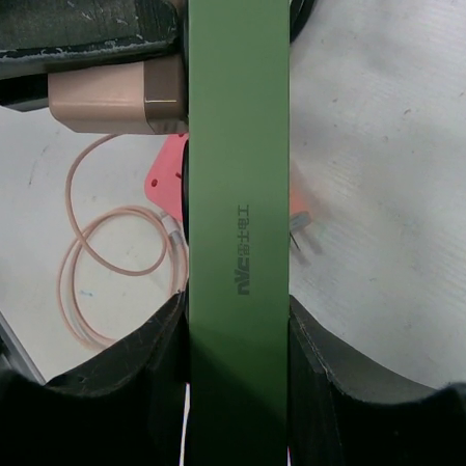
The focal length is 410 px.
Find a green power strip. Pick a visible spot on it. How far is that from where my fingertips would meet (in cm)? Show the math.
Where the fingertips would meet: pixel (234, 304), depth ≈ 14.9 cm
Green power strip: pixel (238, 36), depth ≈ 11.6 cm
Ahead = object depth - fingertip depth = 11.6 - 14.9 = -3.3 cm
Right of the fingertips ≈ 0.1 cm
Down from the fingertips ≈ -8.0 cm
Straight-line distance = √(ahead² + right² + down²) = √((-3.3)² + 0.1² + (-8.0)²) = 8.7 cm
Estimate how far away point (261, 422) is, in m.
0.114
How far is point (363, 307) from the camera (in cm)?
22.1
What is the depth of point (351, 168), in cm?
23.6
